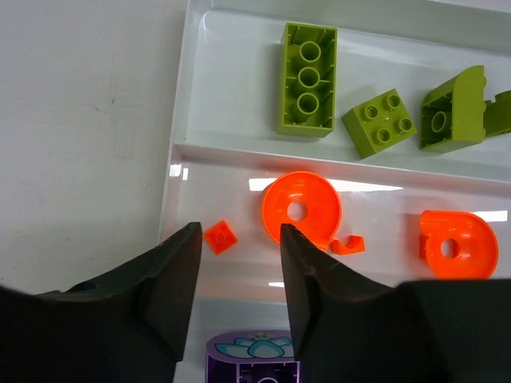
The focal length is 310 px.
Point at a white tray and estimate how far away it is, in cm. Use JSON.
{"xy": [407, 45], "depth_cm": 21.4}
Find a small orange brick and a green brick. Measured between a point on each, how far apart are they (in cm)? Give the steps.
Small orange brick: at (219, 235), depth ~ 19.3 cm
Green brick: at (380, 123), depth ~ 19.0 cm
Offset across the image ~ 12.0 cm
Depth offset = 19.3 - 19.0 = 0.3 cm
Straight-line distance = sqrt(offset across the image**2 + depth offset**2) = sqrt(12.0**2 + 0.3**2) = 12.0 cm
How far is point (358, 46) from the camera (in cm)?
21.1
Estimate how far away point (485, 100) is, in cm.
21.8
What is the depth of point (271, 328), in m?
0.20
